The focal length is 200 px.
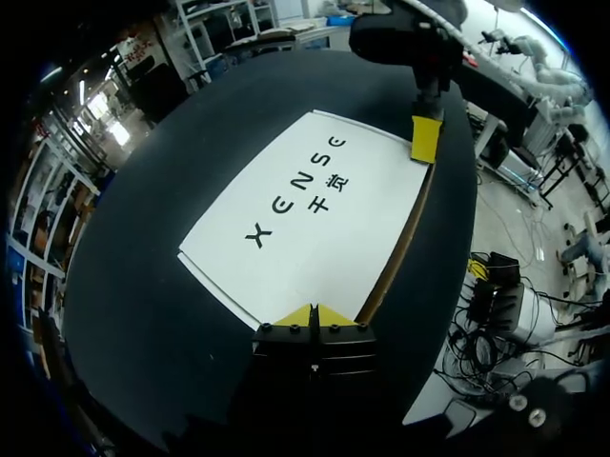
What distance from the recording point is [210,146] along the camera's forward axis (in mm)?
257

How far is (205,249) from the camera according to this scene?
144 millimetres

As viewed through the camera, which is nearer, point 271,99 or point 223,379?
point 223,379

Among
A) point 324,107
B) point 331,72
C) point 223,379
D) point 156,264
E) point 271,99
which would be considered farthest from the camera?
point 331,72

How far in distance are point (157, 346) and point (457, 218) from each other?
1.129 ft

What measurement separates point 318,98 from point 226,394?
409 mm

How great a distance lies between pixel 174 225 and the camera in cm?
20.2

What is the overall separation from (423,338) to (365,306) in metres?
0.068

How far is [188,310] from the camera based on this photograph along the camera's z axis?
0.158 metres

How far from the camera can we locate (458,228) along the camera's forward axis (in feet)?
0.530

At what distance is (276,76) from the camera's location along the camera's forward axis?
13.85 inches

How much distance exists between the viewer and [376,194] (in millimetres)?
148

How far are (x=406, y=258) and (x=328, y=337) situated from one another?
4.52 inches

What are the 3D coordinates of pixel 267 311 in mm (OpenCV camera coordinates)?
(-30, 49, 121)

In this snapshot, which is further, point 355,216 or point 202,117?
point 202,117

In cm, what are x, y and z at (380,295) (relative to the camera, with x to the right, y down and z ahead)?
(4.3, 3.9, 12.1)

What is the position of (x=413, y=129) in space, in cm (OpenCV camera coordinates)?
(13.7, -14.6, 22.6)

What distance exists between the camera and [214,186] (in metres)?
0.218

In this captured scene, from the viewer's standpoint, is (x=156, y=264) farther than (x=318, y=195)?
Yes

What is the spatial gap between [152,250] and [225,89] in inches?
16.42

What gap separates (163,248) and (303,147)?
0.198 m

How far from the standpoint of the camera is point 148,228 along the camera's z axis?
208 millimetres

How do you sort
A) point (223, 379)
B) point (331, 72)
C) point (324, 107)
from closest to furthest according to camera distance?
point (223, 379) → point (324, 107) → point (331, 72)
